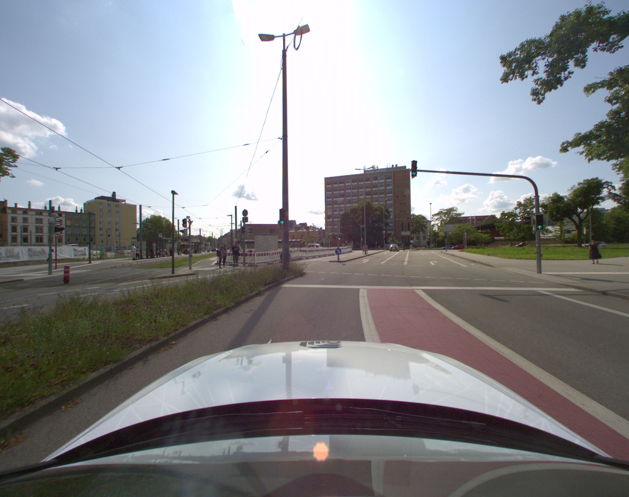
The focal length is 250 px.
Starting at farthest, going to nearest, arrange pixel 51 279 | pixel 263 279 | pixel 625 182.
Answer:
pixel 51 279 → pixel 625 182 → pixel 263 279

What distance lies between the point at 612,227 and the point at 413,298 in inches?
3974

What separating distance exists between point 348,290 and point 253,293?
125 inches

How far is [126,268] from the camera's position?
21097mm

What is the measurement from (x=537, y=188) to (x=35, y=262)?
1865 inches

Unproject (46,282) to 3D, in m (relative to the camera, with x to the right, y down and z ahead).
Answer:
(-12.86, 1.61, 12.28)

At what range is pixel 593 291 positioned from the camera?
8377 mm

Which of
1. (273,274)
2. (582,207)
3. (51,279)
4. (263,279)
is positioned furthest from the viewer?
(582,207)

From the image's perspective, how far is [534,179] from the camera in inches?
530

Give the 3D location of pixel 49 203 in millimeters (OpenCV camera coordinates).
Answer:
(-16281, -2710, 15667)

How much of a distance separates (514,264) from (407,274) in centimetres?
1021

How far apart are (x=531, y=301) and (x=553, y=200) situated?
51.0 meters

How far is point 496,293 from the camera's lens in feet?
26.5

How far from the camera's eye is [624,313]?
570cm

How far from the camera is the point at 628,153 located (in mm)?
10165

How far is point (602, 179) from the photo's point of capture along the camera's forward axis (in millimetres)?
37840

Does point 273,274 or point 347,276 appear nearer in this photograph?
point 273,274

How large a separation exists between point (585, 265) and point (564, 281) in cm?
816

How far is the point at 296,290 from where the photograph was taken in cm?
850

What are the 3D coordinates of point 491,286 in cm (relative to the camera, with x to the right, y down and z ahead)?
(653, 138, 932)

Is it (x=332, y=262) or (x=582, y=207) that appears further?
(x=582, y=207)

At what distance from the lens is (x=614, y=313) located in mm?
5720

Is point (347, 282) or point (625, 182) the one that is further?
point (625, 182)
